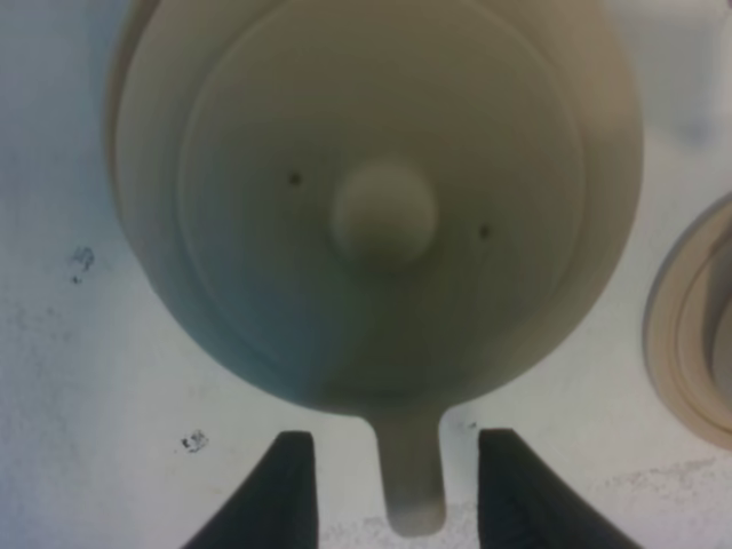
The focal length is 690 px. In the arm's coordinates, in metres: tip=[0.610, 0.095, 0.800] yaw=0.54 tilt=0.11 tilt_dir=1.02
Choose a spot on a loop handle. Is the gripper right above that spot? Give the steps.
Loop handle: at (410, 486)
Spot straight below the gripper: (391, 448)
Error right in the picture ≈ 0.002 m
Error up in the picture ≈ -0.004 m
Picture right, in the arm's axes = (cos(yaw), sin(yaw)) = (cos(0.54), sin(0.54)) = (0.858, 0.514)
Picture up, in the arm's axes = (-sin(yaw), cos(yaw)) = (-0.514, 0.858)
Move = error right * picture right + error up * picture up = 0.002 * (0.858, 0.514) + (-0.004) * (-0.514, 0.858) = (0.004, -0.002) m
Goal = tip + move = (0.610, 0.095) + (0.004, -0.002) = (0.614, 0.093) m
Length of the move = sqrt(0.004^2 + (-0.002)^2) = 0.004 m
Lined up (within 0.02 m)? 0.004 < 0.02, so yes
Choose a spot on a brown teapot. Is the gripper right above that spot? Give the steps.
Brown teapot: at (383, 217)
Spot straight below the gripper: (391, 448)
Error right in the picture ≈ -0.003 m
Error up in the picture ≈ 0.046 m
Picture right, in the arm's axes = (cos(yaw), sin(yaw)) = (cos(0.54), sin(0.54)) = (0.858, 0.514)
Picture up, in the arm's axes = (-sin(yaw), cos(yaw)) = (-0.514, 0.858)
Move = error right * picture right + error up * picture up = -0.003 * (0.858, 0.514) + 0.046 * (-0.514, 0.858) = (-0.026, 0.038) m
Goal = tip + move = (0.610, 0.095) + (-0.026, 0.038) = (0.584, 0.133) m
Length of the move = sqrt((-0.026)^2 + 0.038^2) = 0.046 m
Lined up (within 0.02 m)? 0.046 >= 0.02, so no
